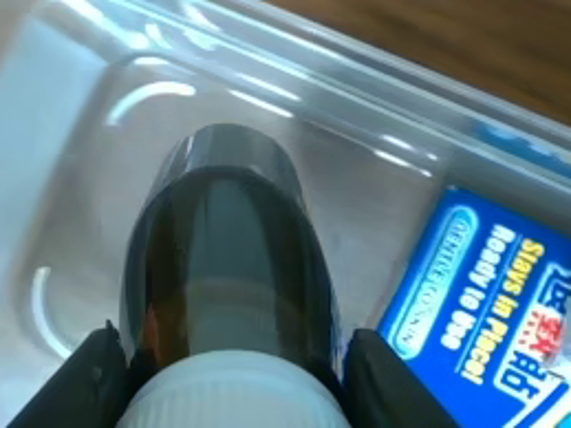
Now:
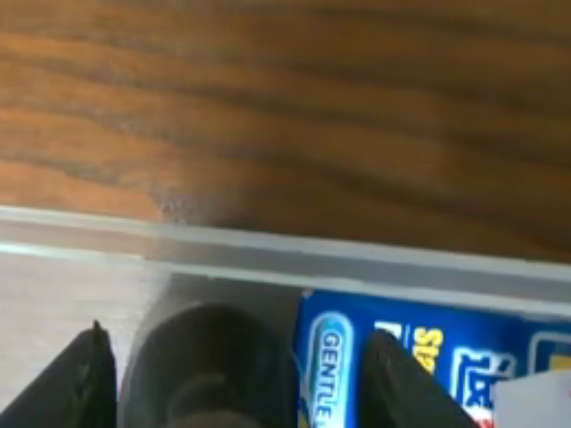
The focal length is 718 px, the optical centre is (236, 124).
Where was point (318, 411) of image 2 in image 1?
[435, 273]
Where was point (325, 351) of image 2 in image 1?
[452, 234]
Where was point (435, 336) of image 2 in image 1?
[538, 249]
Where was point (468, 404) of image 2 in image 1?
[547, 304]
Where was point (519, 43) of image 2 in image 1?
out of view
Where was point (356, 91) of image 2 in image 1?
[525, 63]
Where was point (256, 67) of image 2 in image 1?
[452, 20]
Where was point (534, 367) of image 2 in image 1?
out of view
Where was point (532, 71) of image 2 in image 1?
out of view
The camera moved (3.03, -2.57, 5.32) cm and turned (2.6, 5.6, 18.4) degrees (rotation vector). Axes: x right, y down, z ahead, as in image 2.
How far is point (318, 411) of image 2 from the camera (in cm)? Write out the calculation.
Match in image 1: (435, 273)
Lens distortion: small
Without the rotation = (435, 273) rotated by (-2.6, -5.6, -18.4) degrees = (405, 244)
Disparity in y = 244 - 411 = -167 px
Pixels from centre = 244 - 124 = 120 px
Depth = (focal length * move down - pixels from centre * move ahead) / disparity = (718 * (-2.57) - 120 * 5.32) / (-167) = (-1845.26 - 638.4) / (-167) = -2483.66 / (-167) = 14.9 cm
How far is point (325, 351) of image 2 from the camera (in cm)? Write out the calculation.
Match in image 1: (452, 234)
Lens distortion: small
Without the rotation = (452, 234) rotated by (-2.6, -5.6, -18.4) degrees = (408, 202)
Disparity in y = 202 - 351 = -149 px
Pixels from centre = 202 - 124 = 78 px
Depth = (focal length * move down - pixels from centre * move ahead) / disparity = (718 * (-2.57) - 78 * 5.32) / (-149) = (-1845.26 - 414.96) / (-149) = -2260.22 / (-149) = 15.2 cm
